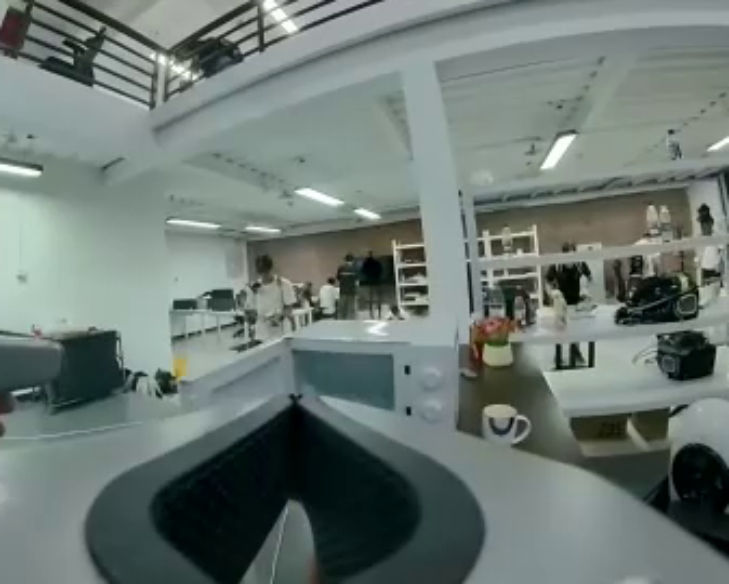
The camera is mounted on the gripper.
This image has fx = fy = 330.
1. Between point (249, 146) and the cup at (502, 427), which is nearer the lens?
the cup at (502, 427)
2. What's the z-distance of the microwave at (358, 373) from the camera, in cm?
85.6 centimetres
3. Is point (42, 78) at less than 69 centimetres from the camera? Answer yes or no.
no
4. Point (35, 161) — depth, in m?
2.105 metres
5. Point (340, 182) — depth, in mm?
4840 millimetres
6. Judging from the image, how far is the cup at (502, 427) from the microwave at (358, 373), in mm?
367 millimetres
